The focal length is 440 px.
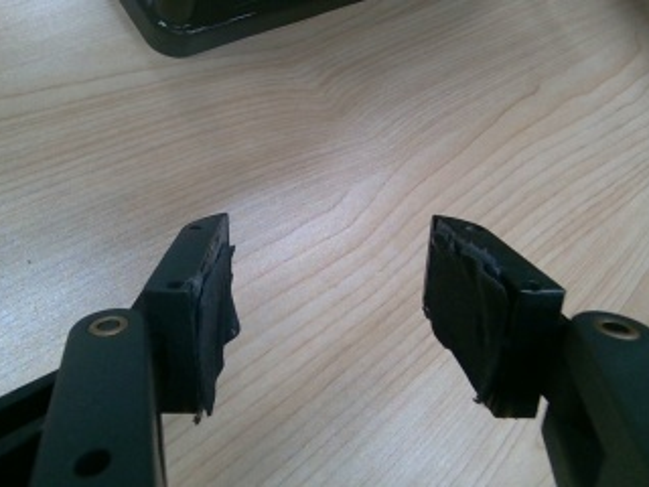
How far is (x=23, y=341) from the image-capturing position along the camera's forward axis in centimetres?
12.2

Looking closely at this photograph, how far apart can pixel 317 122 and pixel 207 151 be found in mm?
52

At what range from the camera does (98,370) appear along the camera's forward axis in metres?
0.059

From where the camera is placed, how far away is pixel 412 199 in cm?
20.1

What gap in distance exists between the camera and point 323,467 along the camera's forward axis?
0.148m

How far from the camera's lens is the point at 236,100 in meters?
0.180

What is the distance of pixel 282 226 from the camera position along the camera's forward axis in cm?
17.0

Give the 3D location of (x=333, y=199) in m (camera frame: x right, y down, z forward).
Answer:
(0.003, -0.018, 0.184)

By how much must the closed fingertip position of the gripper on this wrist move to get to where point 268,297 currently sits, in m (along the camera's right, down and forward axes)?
(-0.020, 0.017, 0.047)

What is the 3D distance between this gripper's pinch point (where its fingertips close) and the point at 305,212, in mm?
66

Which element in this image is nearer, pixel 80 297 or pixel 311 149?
pixel 80 297

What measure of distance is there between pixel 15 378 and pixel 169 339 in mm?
81

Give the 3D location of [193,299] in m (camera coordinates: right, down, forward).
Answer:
(-0.022, 0.010, 0.073)

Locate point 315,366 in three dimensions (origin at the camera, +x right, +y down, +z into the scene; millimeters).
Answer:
(-4, 44, 158)

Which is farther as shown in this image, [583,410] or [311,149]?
[311,149]

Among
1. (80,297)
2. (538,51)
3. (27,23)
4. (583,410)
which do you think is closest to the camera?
(583,410)

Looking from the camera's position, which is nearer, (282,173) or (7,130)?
(7,130)

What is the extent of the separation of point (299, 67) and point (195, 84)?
5.0cm

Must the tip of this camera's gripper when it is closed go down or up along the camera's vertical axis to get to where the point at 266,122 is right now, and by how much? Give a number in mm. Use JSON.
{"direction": "up", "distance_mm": 52}

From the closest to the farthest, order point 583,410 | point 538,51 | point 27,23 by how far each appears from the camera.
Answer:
point 583,410 < point 27,23 < point 538,51

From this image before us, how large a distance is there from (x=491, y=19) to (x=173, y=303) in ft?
0.908

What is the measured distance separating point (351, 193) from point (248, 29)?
0.278 ft

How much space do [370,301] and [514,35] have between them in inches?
8.01

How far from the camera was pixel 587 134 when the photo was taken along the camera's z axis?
0.891ft

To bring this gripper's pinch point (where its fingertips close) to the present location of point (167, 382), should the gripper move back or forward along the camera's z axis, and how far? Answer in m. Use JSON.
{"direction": "back", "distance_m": 0.036}

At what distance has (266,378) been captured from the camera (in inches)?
5.87

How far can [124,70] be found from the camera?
164 millimetres
